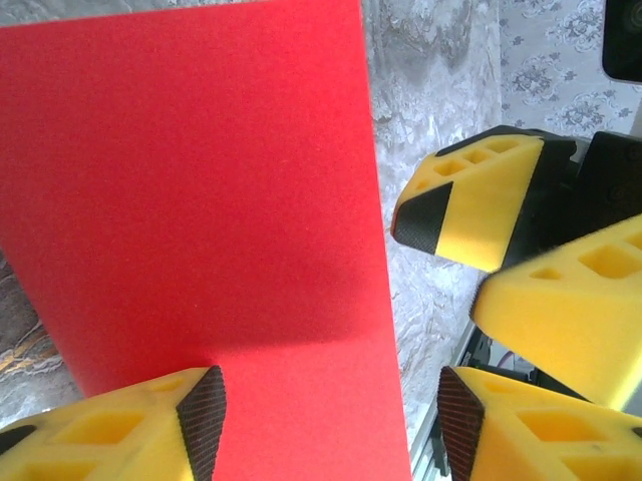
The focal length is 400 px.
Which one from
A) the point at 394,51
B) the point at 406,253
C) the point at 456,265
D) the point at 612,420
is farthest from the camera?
the point at 456,265

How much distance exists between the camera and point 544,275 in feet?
0.311

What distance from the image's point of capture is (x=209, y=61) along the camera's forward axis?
6.9 cm

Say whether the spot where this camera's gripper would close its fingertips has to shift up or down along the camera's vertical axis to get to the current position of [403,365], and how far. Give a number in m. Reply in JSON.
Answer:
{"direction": "down", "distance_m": 0.064}

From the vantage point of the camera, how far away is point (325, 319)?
3.78 inches

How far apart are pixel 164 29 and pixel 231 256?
0.147 feet

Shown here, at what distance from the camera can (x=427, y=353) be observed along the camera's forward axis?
35.6 cm

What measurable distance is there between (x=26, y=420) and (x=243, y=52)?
0.239 ft

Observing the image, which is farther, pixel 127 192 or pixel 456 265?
pixel 456 265

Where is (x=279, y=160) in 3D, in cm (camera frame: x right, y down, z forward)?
(-0.9, -1.6, 7.9)

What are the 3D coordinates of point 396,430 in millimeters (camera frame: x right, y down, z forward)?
(20, 53, 109)

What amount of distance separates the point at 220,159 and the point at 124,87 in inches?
0.80

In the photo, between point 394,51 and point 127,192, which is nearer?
point 127,192

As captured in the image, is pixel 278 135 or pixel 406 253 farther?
pixel 406 253

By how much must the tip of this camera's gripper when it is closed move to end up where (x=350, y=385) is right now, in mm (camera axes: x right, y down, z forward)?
(5, 2, 9)

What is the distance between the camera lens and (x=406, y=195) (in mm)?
136

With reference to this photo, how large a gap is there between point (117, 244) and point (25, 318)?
43 millimetres

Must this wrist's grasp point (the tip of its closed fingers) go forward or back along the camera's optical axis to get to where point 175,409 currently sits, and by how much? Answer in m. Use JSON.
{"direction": "back", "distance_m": 0.025}

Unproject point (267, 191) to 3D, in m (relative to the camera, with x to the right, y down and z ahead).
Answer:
(-0.012, -0.010, 0.082)

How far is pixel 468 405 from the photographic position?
0.246ft

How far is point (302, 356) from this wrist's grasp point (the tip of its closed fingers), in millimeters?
11

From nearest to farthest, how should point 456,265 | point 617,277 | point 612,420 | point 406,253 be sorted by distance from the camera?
1. point 612,420
2. point 617,277
3. point 406,253
4. point 456,265

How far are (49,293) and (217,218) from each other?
40 millimetres

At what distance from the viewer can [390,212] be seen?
27.2cm

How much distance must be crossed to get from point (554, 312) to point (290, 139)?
70 mm

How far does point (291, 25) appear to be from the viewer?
0.227 feet

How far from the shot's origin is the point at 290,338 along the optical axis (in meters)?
0.096
